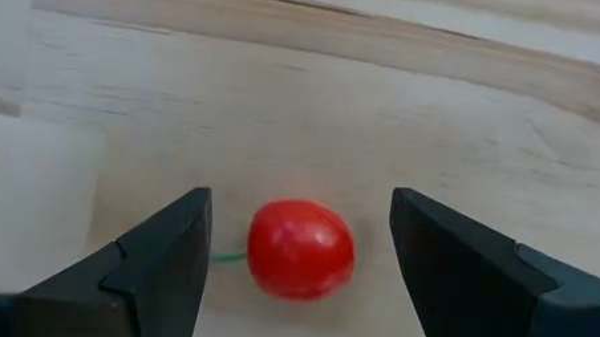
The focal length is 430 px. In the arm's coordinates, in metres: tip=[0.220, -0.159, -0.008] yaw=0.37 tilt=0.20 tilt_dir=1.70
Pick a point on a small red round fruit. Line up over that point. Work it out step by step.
Small red round fruit: at (300, 250)
Where the gripper would land: (311, 209)
Gap right in the image: about -0.004 m
Gap up in the image: about -0.007 m
Image right, in the arm's axes = (cos(yaw), sin(yaw)) = (cos(0.37), sin(0.37)) = (0.932, 0.362)
Image up, in the arm's axes = (-sin(yaw), cos(yaw)) = (-0.362, 0.932)
Move = gap right * image right + gap up * image up = -0.004 * (0.932, 0.362) + (-0.007) * (-0.362, 0.932) = (-0.001, -0.008) m
New position = tip + move = (0.220, -0.159) + (-0.001, -0.008) = (0.219, -0.167) m
Length of the move = sqrt((-0.001)^2 + (-0.008)^2) = 0.008 m
Lined up already (within 0.02 m)? 0.008 < 0.02, so yes
